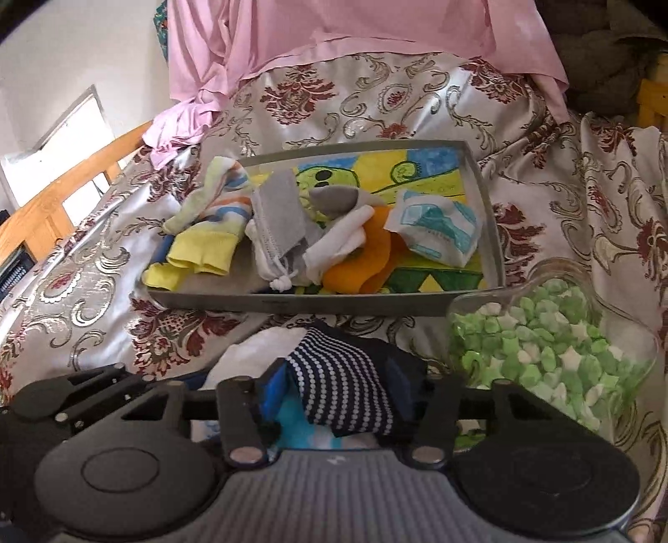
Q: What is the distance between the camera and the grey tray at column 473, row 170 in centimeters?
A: 31.8 cm
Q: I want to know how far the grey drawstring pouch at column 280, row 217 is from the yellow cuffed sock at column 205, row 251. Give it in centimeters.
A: 8.5 cm
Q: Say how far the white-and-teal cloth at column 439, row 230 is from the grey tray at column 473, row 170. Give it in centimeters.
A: 13.1 cm
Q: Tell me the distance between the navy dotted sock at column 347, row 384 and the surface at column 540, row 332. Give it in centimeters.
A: 11.4 cm
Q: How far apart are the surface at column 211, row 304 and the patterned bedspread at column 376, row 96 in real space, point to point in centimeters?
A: 41.6 cm
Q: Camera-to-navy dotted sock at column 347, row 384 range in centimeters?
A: 14.5 cm
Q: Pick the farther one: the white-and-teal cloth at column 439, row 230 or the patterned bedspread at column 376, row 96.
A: the patterned bedspread
